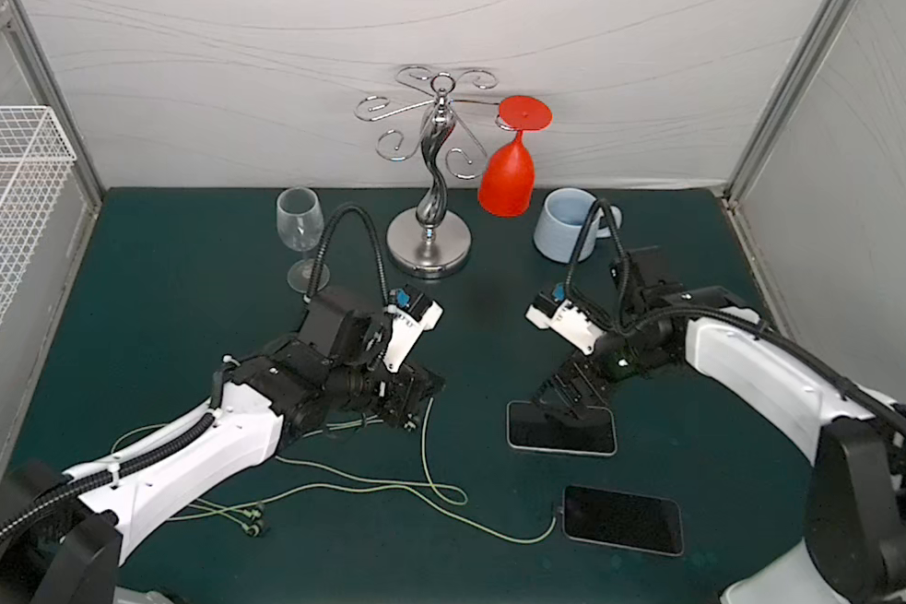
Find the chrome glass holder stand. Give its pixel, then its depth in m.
(433, 240), 1.152 m
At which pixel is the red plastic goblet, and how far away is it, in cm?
(506, 188), 99.8 cm
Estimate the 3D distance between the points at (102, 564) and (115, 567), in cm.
1.7
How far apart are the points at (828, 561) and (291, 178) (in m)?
0.997
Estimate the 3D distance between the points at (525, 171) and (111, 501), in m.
0.735
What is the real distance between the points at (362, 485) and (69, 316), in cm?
55.6
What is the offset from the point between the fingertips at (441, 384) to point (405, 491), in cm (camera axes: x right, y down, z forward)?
-4.1, 15.4, 6.9
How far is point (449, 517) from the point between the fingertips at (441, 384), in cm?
19.1
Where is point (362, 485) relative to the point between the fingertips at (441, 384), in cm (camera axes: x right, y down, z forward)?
-9.9, 14.8, 7.2
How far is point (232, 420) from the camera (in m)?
0.560
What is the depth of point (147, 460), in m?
0.482
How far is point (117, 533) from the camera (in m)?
0.431
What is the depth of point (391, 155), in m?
0.900
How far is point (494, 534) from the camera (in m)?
0.855
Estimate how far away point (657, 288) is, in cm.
73.7
